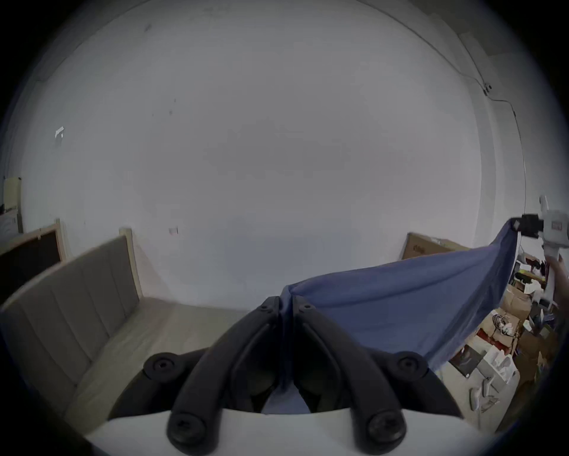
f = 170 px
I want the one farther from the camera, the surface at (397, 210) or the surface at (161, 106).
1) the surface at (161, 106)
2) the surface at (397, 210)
2
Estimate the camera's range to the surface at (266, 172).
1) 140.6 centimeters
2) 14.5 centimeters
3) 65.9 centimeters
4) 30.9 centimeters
3
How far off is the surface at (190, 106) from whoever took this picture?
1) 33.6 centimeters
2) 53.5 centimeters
2
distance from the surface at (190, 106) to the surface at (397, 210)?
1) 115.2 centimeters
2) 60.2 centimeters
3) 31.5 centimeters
1
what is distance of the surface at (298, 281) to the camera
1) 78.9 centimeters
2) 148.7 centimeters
1
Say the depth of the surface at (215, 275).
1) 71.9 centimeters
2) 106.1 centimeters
1
